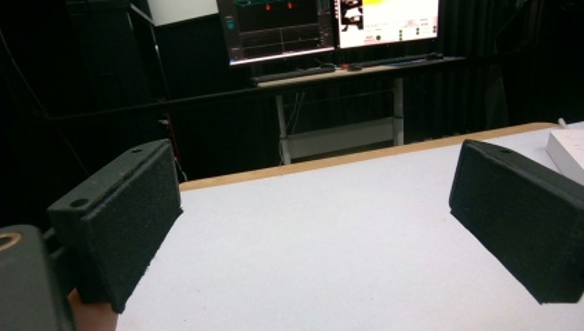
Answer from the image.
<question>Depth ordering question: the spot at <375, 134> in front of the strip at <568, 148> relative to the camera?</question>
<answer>No</answer>
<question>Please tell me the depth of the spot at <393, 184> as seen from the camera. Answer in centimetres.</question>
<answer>43</answer>
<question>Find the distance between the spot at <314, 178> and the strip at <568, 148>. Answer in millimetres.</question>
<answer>340</answer>
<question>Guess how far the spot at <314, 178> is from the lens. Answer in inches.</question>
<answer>19</answer>
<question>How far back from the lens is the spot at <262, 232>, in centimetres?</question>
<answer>35</answer>
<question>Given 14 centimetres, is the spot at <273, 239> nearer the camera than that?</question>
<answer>No</answer>
